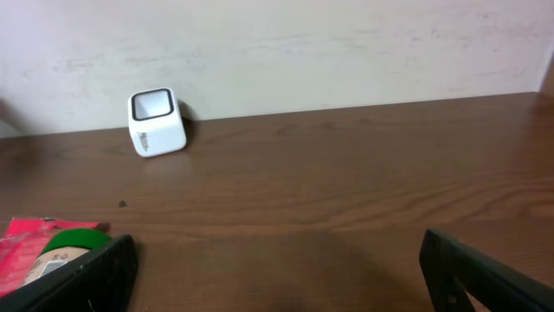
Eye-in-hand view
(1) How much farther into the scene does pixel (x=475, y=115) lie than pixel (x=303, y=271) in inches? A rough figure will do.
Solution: 10 inches
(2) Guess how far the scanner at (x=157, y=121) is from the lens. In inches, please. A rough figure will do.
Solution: 19 inches
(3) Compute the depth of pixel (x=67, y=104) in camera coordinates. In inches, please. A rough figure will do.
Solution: 24 inches
